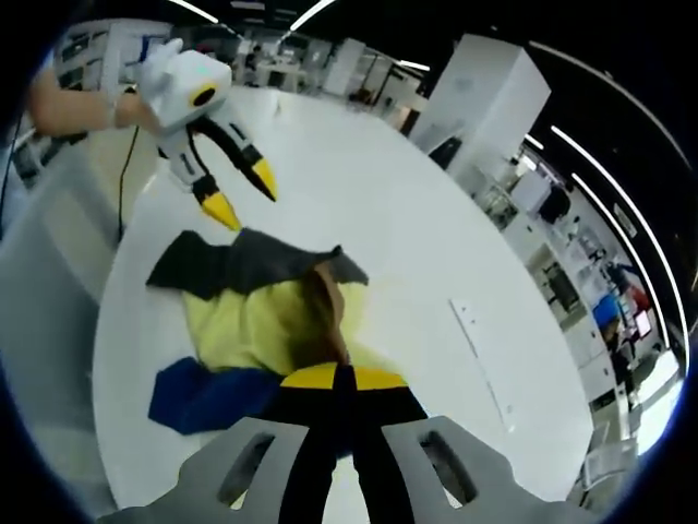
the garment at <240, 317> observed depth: 24.5 cm
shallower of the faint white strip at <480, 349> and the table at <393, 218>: the faint white strip
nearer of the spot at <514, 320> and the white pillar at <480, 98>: the spot at <514, 320>
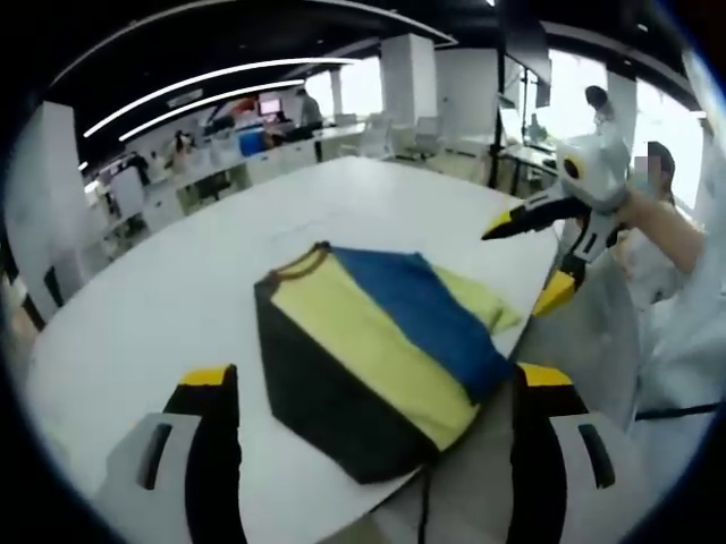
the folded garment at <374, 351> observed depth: 30.7 cm
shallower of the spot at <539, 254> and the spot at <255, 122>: the spot at <539, 254>
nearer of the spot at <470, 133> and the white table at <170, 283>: the white table at <170, 283>
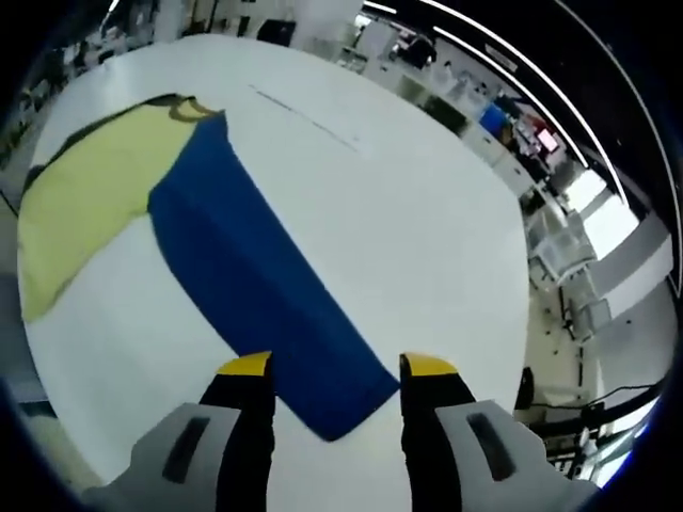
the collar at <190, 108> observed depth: 28.1 cm
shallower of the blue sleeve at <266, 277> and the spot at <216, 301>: the spot at <216, 301>
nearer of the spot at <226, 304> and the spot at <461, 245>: the spot at <226, 304>
